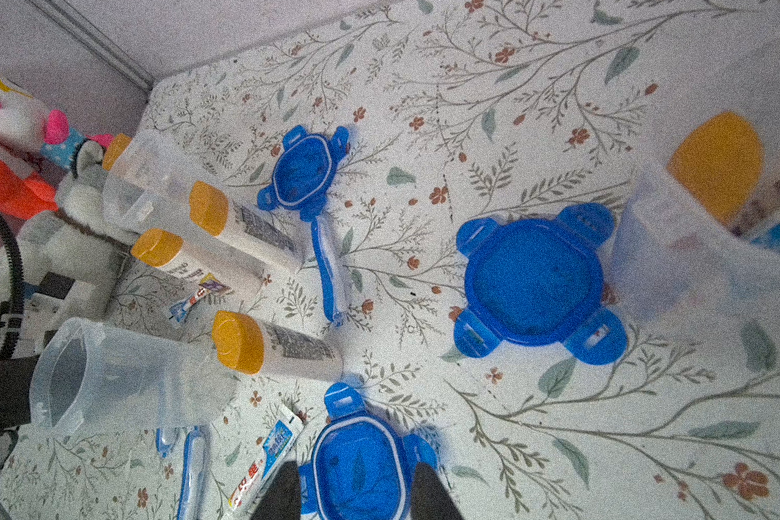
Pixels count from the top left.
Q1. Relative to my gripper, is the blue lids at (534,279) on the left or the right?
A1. right

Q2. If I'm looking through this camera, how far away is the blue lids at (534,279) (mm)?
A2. approx. 247mm

